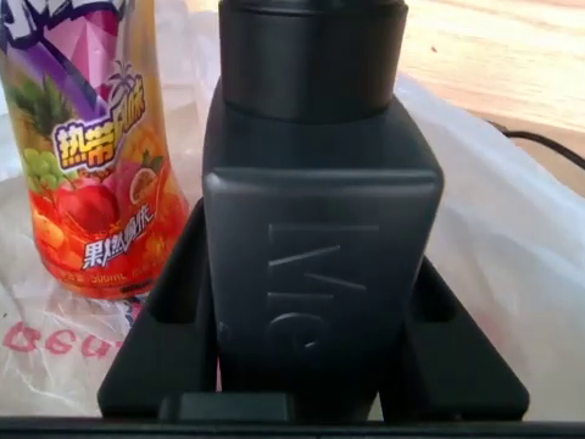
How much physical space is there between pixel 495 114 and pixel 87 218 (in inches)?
13.48

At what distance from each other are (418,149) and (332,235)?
19 millimetres

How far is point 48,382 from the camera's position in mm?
136

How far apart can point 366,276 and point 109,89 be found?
0.319 ft

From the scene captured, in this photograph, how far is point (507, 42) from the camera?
33.1 centimetres

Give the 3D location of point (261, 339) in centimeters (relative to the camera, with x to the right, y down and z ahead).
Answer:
(-0.6, 2.2, 7.5)

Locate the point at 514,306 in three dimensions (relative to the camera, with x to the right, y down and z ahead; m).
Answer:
(0.096, 0.038, 0.185)

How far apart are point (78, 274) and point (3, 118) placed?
10.5 cm

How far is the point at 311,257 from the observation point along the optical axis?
6.5cm

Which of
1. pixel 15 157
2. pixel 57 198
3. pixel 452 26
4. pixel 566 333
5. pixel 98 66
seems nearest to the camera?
pixel 98 66

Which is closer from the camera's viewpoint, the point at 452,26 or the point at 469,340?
the point at 469,340

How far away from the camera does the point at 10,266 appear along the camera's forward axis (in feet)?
0.573

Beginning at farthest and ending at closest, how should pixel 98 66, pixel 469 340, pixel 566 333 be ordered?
pixel 566 333, pixel 98 66, pixel 469 340

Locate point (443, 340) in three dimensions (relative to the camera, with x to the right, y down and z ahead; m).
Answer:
(0.028, 0.023, 0.079)

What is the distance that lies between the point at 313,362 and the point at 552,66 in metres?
0.347

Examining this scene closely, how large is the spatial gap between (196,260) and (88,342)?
3.32 inches

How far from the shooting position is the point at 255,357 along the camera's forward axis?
0.078 meters

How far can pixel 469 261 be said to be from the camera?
0.205 m

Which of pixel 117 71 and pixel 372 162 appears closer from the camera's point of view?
pixel 372 162

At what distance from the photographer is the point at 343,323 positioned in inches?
2.92

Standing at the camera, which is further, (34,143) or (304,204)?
(34,143)

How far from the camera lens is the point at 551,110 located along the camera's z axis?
0.343m

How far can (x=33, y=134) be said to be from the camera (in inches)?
4.87
